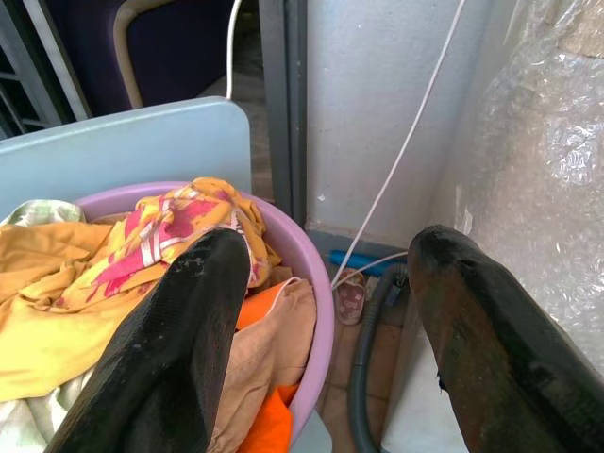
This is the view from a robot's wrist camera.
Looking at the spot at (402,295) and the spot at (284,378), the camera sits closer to the spot at (284,378).
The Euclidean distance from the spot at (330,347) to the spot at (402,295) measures 30.4 inches.
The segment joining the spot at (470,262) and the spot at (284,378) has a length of 8.5 inches.
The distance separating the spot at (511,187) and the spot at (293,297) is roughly 7.0 inches.
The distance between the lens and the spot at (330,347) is 11.5 inches.
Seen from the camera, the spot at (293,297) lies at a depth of 12.1 inches.
